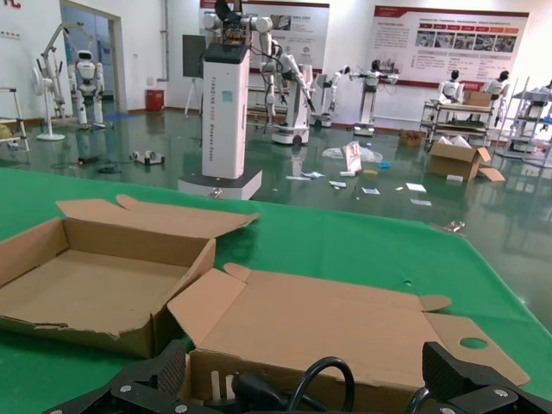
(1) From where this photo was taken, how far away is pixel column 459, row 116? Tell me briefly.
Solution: Approximately 19.6ft.
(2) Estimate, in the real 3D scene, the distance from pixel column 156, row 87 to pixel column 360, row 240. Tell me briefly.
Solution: It comes to 23.2ft.
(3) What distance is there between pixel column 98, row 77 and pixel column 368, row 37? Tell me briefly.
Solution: The distance is about 15.6ft.
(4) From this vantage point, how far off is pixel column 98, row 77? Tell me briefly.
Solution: I'd estimate 17.1ft.
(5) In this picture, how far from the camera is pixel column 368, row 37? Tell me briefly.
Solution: 20.5ft or so.
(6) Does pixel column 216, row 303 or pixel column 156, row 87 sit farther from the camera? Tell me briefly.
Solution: That's pixel column 156, row 87.
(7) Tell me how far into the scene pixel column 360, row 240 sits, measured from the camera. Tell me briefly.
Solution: Close to 2.1ft.
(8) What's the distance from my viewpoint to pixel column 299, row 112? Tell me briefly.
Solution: 17.6ft.
